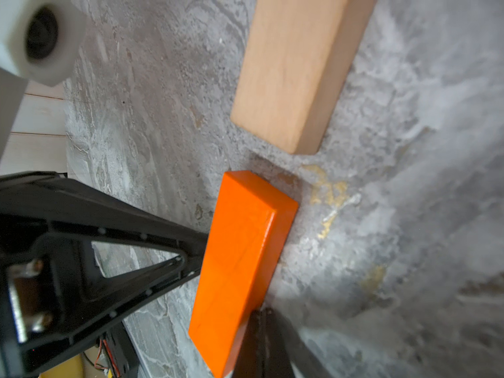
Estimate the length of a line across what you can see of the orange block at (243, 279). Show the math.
True span ≈ 2.9 cm
Opposite edges: (202, 264), (267, 288)
Span in the image = sqrt((267 - 202)^2 + (288 - 264)^2) = 69 px
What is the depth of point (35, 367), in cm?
7.9
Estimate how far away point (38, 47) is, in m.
0.07
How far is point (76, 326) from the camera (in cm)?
8.0
